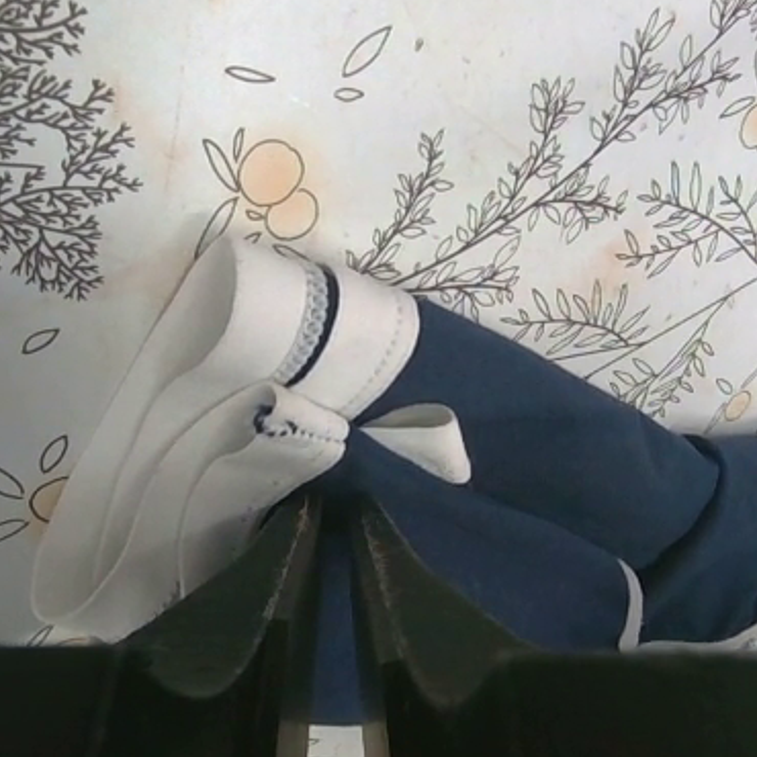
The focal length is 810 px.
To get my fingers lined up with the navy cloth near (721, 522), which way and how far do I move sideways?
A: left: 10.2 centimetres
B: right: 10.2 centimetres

B

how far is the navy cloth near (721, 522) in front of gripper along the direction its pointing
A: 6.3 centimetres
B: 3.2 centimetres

B

